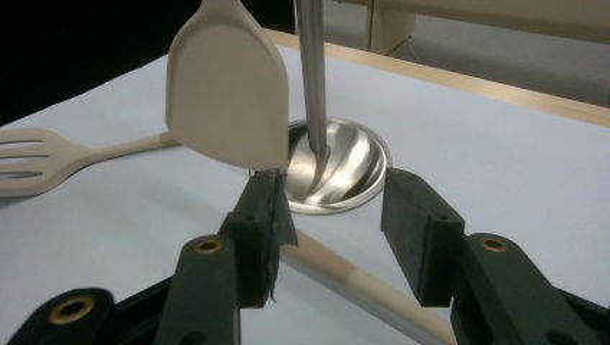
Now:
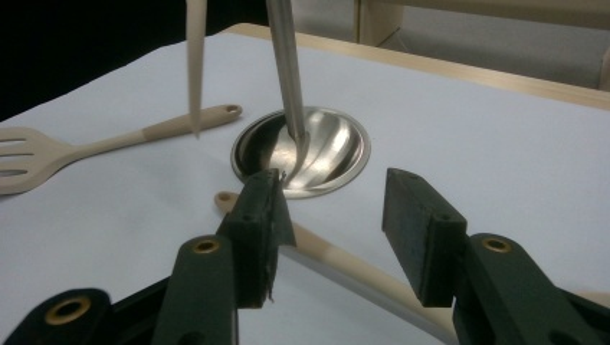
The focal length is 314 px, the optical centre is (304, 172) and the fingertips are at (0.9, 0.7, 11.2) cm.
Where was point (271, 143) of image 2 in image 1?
[289, 154]
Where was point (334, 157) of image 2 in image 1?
[353, 172]
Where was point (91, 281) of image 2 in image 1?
[96, 282]
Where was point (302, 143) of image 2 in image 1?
[322, 156]
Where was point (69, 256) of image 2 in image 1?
[78, 260]
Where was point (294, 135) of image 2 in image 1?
[315, 148]
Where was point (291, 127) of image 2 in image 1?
[313, 139]
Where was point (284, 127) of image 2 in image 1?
[303, 138]
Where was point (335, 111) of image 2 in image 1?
[354, 123]
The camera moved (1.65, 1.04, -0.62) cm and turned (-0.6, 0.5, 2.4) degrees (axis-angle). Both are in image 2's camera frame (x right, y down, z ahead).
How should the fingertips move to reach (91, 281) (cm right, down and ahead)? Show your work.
In image 1: (96, 282)
Lens distortion: small
Corrected for the turn = (96, 282) rotated by (0.6, -0.5, -2.4) degrees = (98, 288)
Parallax in x = 98 - 91 = 7 px, too small to triangulate
Depth ≈ 24.8 cm
Right of the camera ≈ -17.0 cm
Down from the camera ≈ 8.7 cm
From the fingertips = (right, down, depth) - fingertips = (-17.0, 8.7, 24.8) - (0.9, 0.7, 11.2) = (-17.9, 8.0, 13.6) cm
Would the fingertips close on that exact spot? no
